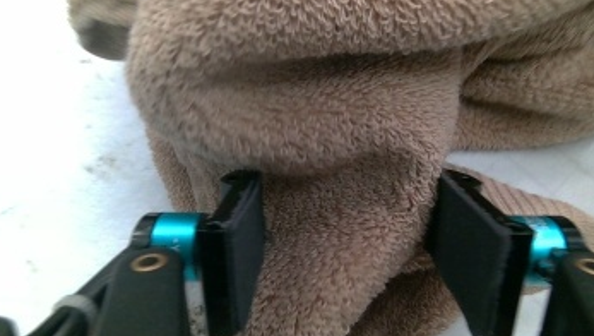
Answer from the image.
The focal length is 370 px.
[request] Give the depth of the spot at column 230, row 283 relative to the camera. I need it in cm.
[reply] 7.0 cm
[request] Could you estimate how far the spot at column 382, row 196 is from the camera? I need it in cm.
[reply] 8.0 cm
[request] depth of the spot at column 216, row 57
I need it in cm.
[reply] 6.8 cm
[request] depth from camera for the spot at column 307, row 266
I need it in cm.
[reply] 8.0 cm
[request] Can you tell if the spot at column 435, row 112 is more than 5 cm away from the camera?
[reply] Yep
